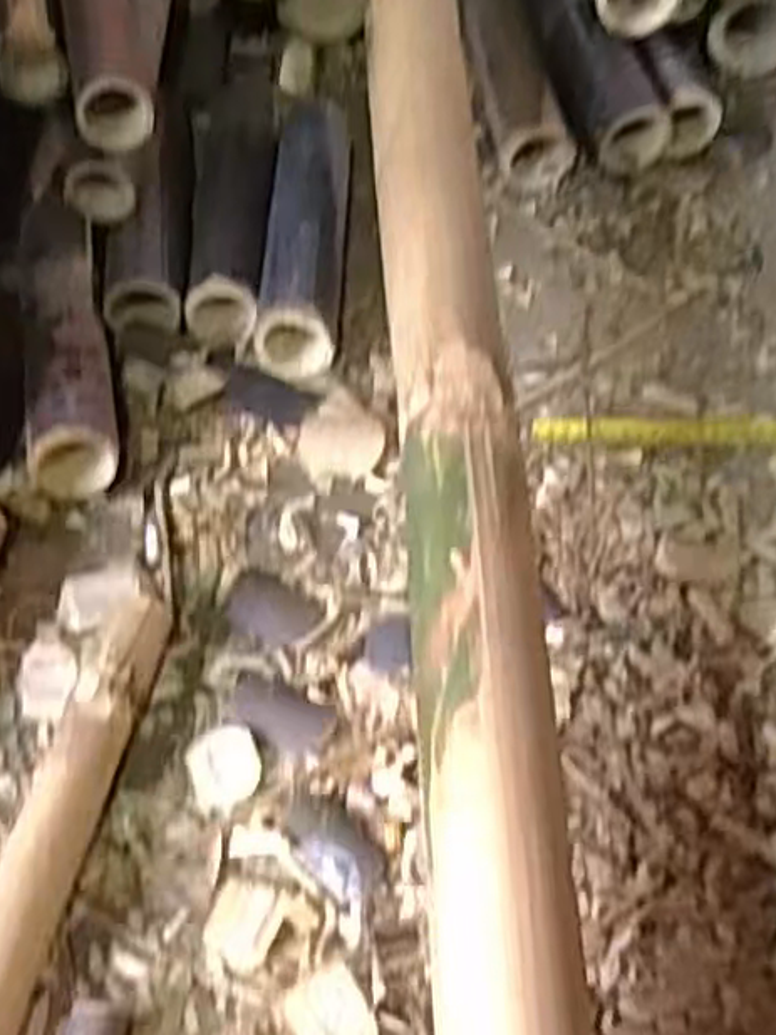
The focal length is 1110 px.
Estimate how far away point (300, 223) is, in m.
0.782
